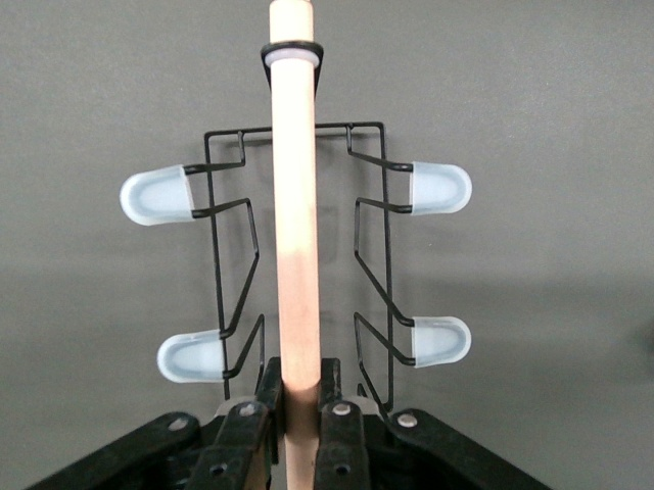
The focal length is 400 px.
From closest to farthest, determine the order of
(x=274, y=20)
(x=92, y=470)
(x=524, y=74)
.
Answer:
(x=92, y=470) → (x=274, y=20) → (x=524, y=74)

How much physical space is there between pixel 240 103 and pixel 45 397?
29.3cm

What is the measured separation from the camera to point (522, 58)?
320 mm

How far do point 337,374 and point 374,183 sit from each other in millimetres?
207

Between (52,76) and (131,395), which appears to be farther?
(131,395)

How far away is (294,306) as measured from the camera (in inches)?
5.28

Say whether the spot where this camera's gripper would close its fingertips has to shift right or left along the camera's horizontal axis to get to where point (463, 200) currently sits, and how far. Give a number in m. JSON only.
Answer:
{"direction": "right", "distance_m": 0.066}

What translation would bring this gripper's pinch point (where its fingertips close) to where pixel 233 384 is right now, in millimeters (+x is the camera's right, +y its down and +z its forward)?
(-73, 55, 178)

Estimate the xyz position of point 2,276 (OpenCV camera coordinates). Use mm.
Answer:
(-259, 21, 311)

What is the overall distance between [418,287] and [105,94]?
29.2cm

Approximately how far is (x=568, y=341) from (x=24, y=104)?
0.50 metres

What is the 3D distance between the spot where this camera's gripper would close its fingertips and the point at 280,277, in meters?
0.06

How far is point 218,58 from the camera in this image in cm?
29.9

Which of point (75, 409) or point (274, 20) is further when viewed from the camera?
point (75, 409)

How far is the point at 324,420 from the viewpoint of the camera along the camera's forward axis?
0.375 ft

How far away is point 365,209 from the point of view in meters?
0.33

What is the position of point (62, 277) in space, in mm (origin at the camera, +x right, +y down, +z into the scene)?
(-215, 22, 315)

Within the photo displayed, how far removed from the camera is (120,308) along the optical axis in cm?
32.4

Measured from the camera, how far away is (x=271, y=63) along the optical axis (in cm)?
12.8

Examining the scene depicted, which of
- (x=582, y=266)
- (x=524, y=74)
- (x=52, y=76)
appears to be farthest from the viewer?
(x=582, y=266)

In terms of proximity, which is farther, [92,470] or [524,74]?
[524,74]

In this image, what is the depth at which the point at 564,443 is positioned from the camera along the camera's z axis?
38.6 centimetres

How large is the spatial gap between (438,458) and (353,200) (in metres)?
0.25

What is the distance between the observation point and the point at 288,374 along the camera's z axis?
138 mm

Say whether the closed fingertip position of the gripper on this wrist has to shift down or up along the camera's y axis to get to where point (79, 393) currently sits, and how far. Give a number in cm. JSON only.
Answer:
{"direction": "down", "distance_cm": 6.0}

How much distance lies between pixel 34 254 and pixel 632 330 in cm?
52.9

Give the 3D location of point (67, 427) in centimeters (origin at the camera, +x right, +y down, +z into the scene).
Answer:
(-22.4, 15.2, 33.5)
